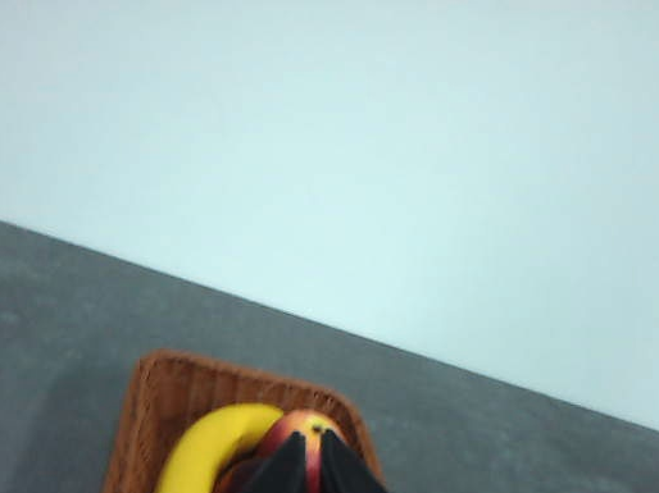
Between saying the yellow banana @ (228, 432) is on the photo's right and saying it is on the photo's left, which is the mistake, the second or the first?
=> the first
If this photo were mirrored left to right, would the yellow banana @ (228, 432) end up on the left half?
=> no
